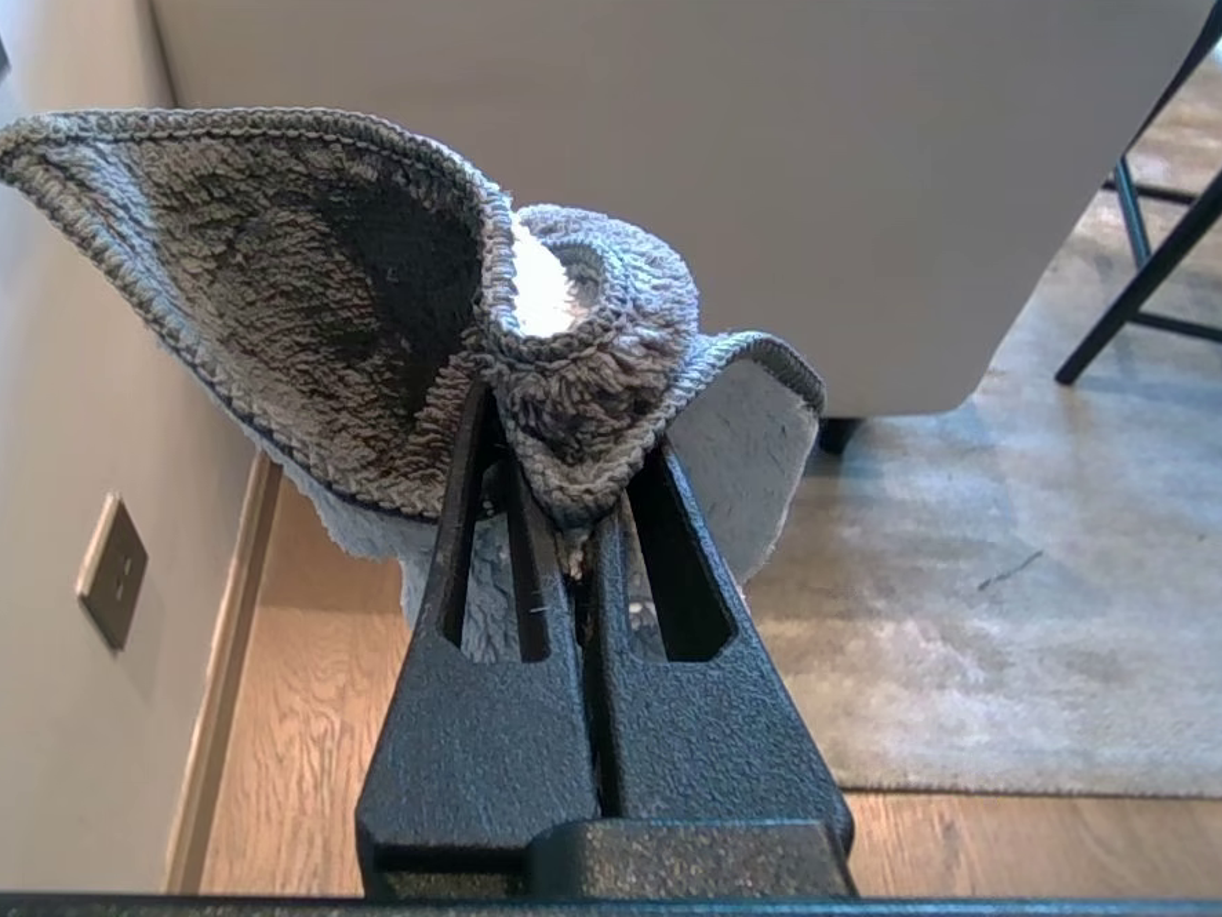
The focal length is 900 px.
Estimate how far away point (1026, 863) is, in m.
0.88
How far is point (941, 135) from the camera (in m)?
0.78
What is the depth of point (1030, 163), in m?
0.80
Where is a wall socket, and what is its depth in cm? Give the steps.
Pixel: (111, 577)
Endpoints: (97, 629), (128, 512)
Size in pixels = √((128 − 97)² + (629 − 512)²) = 121 px
True size ≈ 8.9 cm
Depth = focal length × true size / size in pixels = 900 × 8.9 / 121 = 66.2 cm
